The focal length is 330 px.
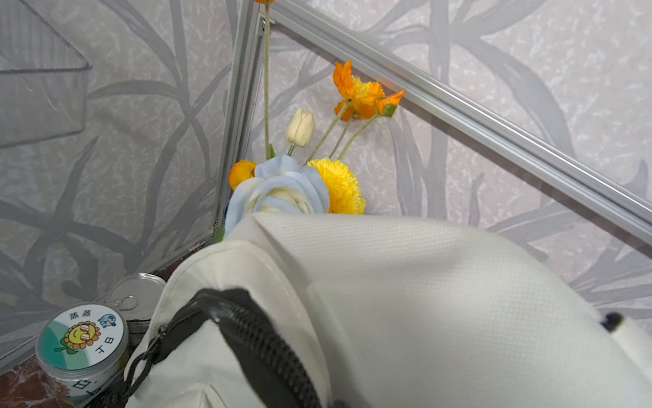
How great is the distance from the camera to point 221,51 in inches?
19.89

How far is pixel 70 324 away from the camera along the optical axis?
1.190ft

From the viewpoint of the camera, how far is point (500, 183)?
44.5cm

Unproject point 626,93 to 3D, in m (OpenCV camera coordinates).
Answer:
(0.317, -0.107, 0.358)

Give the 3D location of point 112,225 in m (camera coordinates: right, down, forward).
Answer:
(-0.318, 0.032, 0.486)

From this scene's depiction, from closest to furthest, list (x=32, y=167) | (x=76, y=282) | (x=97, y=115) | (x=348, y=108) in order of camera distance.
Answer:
(x=348, y=108) < (x=32, y=167) < (x=97, y=115) < (x=76, y=282)

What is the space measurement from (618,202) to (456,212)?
0.588ft

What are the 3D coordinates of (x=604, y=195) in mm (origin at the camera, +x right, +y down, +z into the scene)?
(307, -7, 366)

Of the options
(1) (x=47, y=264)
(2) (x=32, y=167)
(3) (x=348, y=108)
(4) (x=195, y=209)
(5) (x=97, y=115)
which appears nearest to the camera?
(3) (x=348, y=108)

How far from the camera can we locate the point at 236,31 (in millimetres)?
509

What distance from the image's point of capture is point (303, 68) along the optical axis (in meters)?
0.517

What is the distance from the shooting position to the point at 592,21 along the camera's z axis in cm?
35.3

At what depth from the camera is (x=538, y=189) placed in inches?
16.74

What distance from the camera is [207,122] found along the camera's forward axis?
55.2cm

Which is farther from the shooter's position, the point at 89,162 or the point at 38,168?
the point at 89,162

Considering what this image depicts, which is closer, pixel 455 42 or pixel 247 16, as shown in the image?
pixel 455 42

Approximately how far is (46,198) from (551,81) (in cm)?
59.7

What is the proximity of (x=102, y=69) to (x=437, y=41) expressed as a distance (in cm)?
39.2

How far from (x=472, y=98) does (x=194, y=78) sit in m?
0.381

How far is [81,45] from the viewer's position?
1.142 ft

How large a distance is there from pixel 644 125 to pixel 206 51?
1.764ft

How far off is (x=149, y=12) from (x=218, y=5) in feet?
0.333

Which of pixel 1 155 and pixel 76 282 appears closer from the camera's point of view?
pixel 1 155
